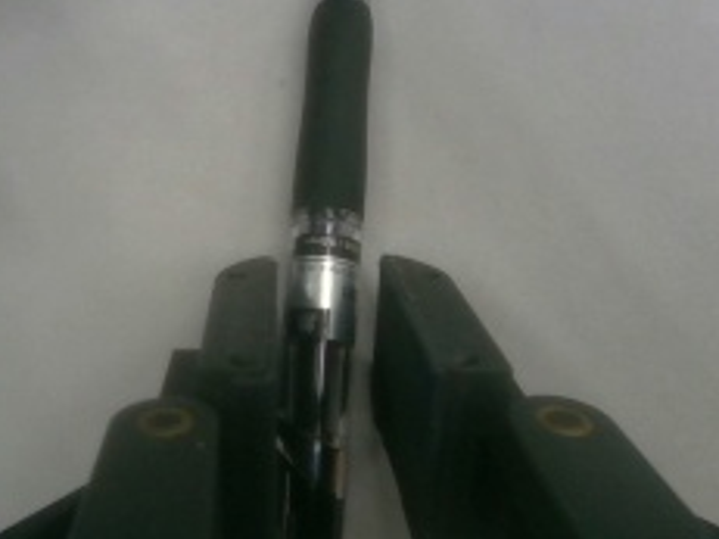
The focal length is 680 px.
* **depth of the pen at (331, 129):** 9.5 cm
* **camera range to pixel (396, 222):** 11.9 cm
* **measured depth of pixel (568, 391):** 11.6 cm
* **pixel (194, 419)-to-pixel (602, 300) depth gap:** 5.4 cm
